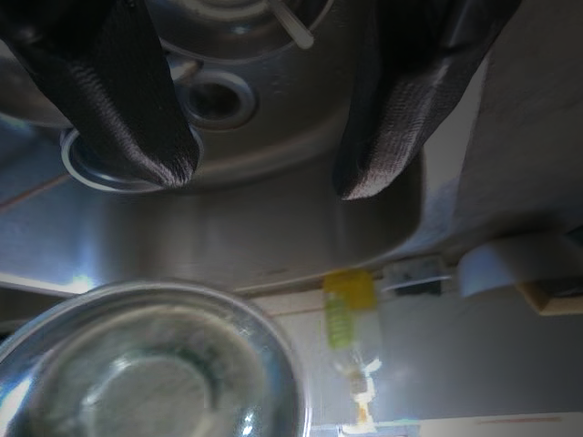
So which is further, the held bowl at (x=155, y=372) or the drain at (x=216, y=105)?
The drain
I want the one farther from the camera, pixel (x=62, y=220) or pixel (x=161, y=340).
Pixel (x=62, y=220)
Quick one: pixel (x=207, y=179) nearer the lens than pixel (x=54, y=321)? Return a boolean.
False
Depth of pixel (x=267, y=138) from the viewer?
0.533 m
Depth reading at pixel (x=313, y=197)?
0.525 m
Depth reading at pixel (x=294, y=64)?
0.412 m
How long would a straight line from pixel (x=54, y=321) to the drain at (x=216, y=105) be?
0.365 m
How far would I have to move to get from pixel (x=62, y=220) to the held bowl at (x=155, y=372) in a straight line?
0.341 m
